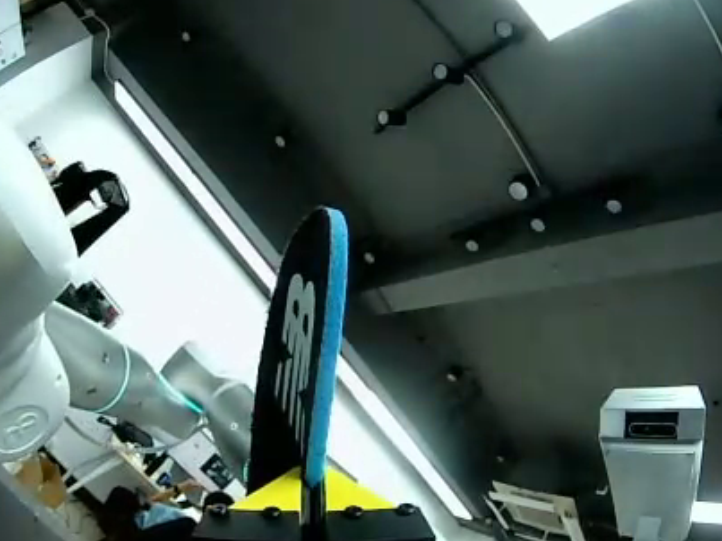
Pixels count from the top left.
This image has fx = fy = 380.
The distance from the camera to the spot at pixel [300, 188] is 3.3m.
The spot at pixel [400, 457] lies at roughly 3.8m from the camera.
Looking through the camera, the spot at pixel [369, 253] is about 3.5m away.
